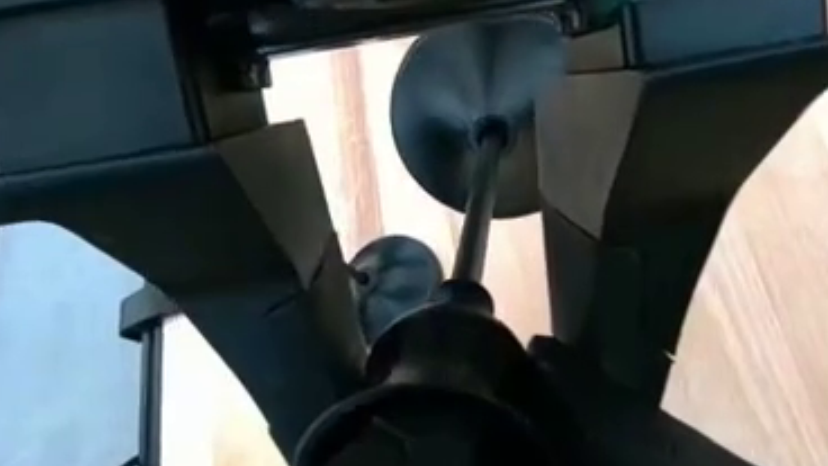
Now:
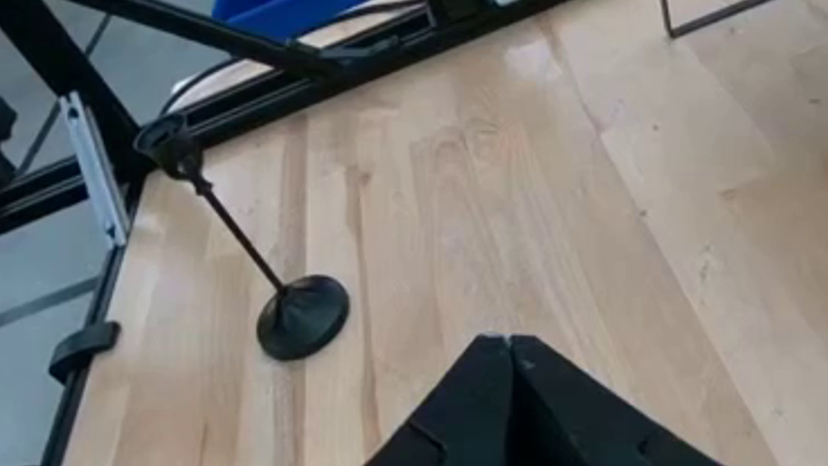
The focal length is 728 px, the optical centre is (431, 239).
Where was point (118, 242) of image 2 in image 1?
hidden
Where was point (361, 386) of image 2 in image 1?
hidden
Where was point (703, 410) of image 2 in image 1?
out of view
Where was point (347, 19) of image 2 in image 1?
out of view
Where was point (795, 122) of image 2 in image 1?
out of view
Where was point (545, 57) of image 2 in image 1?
out of view
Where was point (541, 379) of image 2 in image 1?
on the gripper
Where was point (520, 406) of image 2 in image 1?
on the gripper
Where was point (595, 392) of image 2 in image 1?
on the gripper
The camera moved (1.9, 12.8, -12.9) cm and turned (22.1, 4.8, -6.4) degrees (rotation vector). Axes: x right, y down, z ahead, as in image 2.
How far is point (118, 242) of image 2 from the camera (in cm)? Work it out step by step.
In image 1: hidden, so can't triangulate
Depth by eye ≈ 67.3 cm
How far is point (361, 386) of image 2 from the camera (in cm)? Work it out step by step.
In image 1: hidden, so can't triangulate
Depth by eye ≈ 44.7 cm
